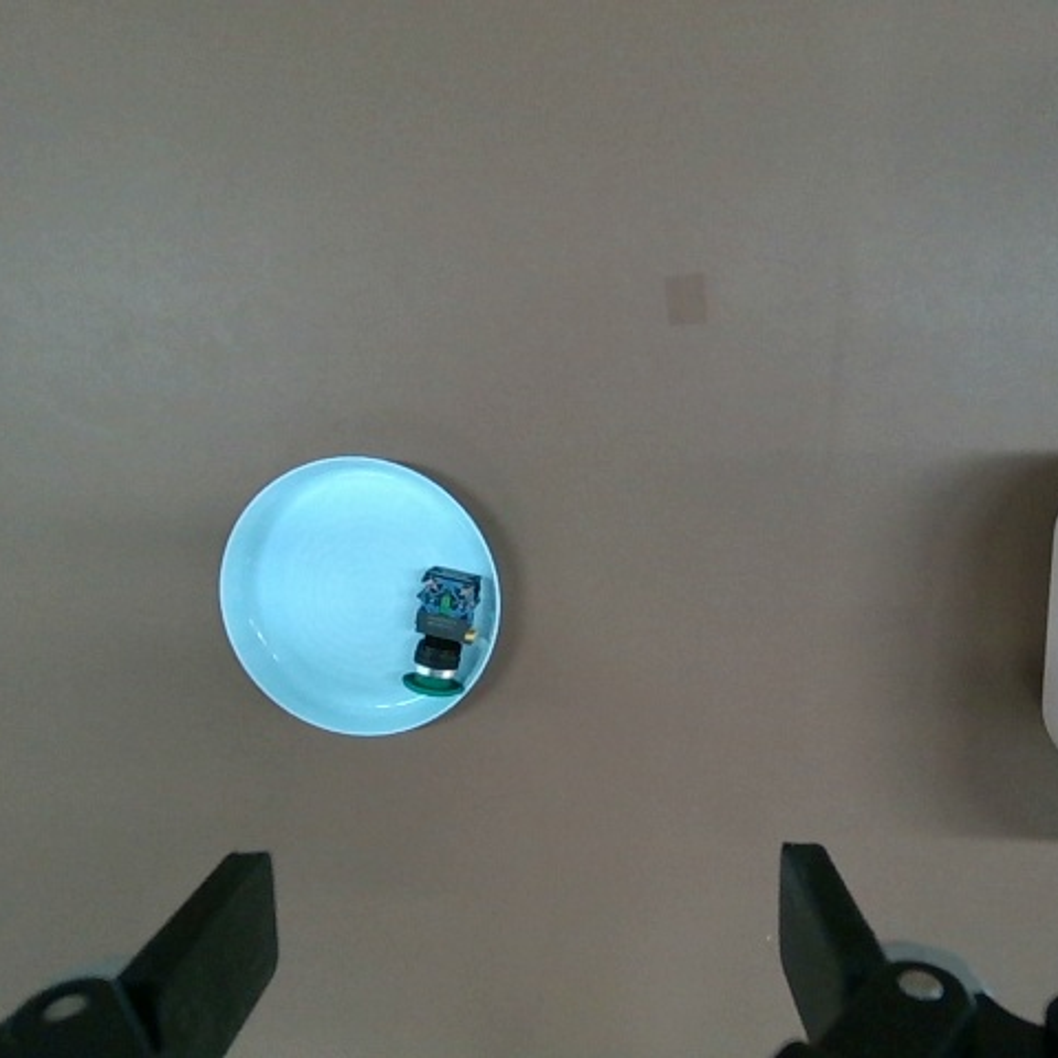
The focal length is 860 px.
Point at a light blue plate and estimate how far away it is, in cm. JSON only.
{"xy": [327, 556], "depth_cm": 56.6}
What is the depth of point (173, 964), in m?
0.11
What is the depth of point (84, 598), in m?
0.58
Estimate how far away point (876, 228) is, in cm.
51.3
